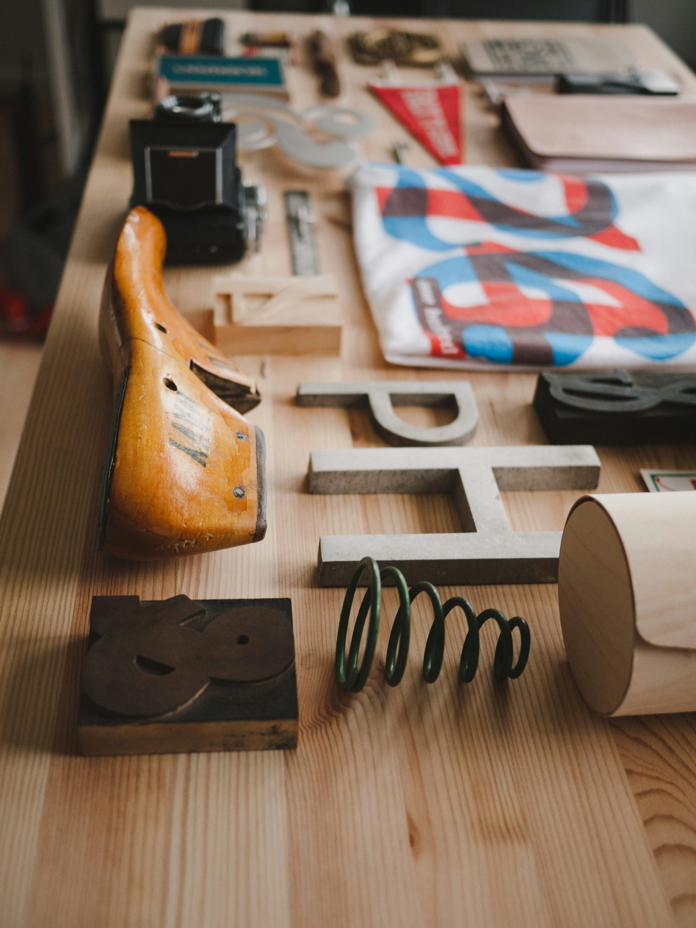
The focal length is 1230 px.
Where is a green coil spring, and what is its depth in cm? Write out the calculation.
Position in the image: (403, 634)
Edges: (339, 624), (527, 647)
Size in the image = √((527 - 339)² + (647 - 624)²) = 189 px
Actual size ≈ 9.7 cm
Distance = focal length · actual size / size in the image = 1230 · 9.7 / 189 = 63.1 cm
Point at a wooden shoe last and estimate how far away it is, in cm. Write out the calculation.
Position in the image: (172, 419)
Edges: (133, 210), (197, 552)
Size in the image = √((197 - 133)² + (552 - 210)²) = 348 px
Actual size ≈ 19.2 cm
Distance = focal length · actual size / size in the image = 1230 · 19.2 / 348 = 67.9 cm
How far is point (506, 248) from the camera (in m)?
0.936
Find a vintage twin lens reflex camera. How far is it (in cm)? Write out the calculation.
Position in the image: (195, 181)
Edges: (163, 101), (228, 262)
Size in the image = √((228 - 163)² + (262 - 101)²) = 174 px
Actual size ≈ 12.7 cm
Distance = focal length · actual size / size in the image = 1230 · 12.7 / 174 = 89.8 cm
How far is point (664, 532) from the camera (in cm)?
61.0
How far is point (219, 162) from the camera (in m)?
0.892
